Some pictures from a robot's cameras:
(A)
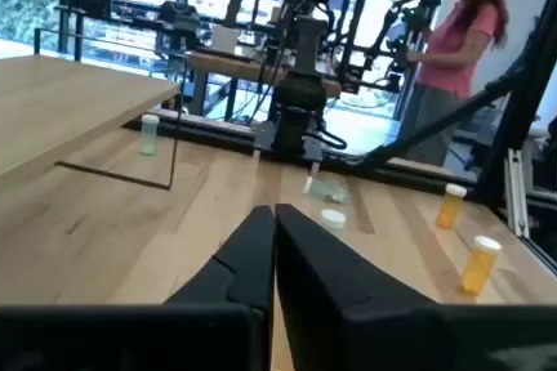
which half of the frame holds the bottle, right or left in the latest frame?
right
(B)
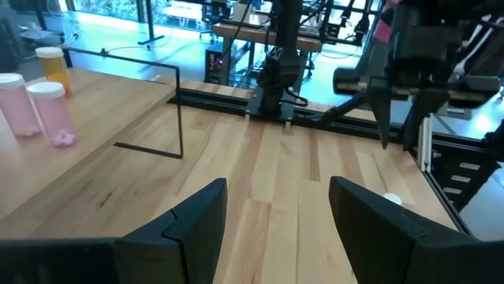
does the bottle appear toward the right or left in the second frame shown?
left
